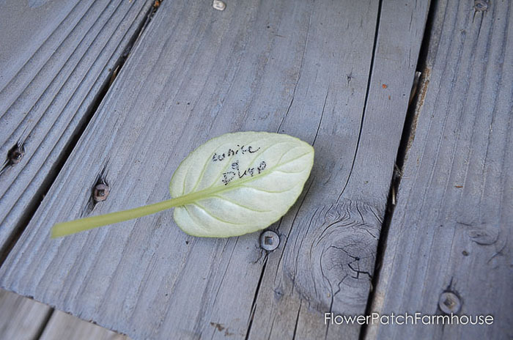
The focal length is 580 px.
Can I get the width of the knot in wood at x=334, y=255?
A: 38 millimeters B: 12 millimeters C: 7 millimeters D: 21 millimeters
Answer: A
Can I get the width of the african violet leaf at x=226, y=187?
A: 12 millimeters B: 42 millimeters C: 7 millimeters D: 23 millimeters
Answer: B
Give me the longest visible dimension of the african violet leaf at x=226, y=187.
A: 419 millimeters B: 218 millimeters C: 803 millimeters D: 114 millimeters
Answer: D
